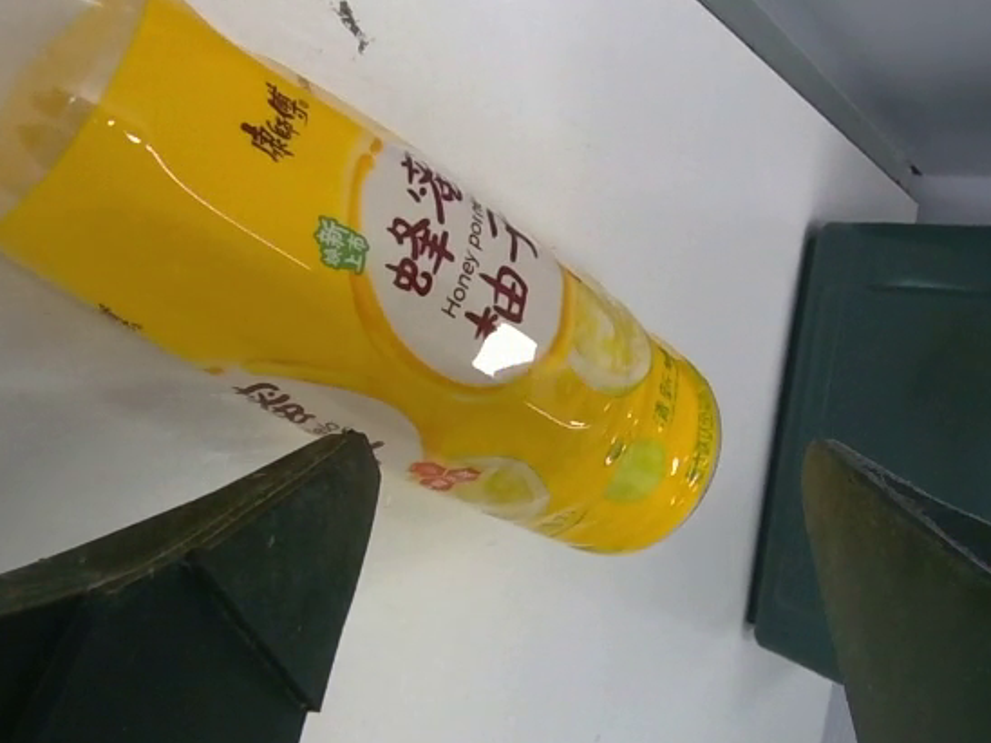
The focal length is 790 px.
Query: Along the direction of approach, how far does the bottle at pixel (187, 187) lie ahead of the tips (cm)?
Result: 1.0 cm.
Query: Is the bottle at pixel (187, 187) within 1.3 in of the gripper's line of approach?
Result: No.
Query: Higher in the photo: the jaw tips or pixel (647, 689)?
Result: The jaw tips.
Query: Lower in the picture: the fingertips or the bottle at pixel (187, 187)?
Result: The fingertips.
